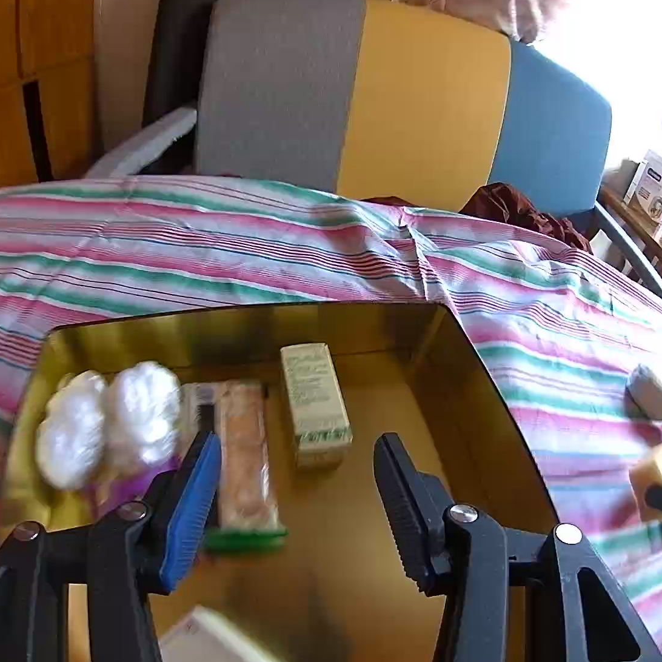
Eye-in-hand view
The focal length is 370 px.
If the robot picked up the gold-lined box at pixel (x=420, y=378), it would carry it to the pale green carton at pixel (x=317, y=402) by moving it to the left in the frame.
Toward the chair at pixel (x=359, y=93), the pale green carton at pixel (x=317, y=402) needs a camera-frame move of 13.8 cm right, 61.6 cm up and 51.4 cm forward.
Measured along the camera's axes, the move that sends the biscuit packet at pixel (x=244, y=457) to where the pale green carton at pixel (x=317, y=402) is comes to 4.0 cm right, 2.9 cm up and 1.4 cm forward.
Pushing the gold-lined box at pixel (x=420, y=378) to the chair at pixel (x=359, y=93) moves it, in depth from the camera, farther
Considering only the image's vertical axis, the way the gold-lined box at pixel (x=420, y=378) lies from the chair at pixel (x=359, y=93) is down.
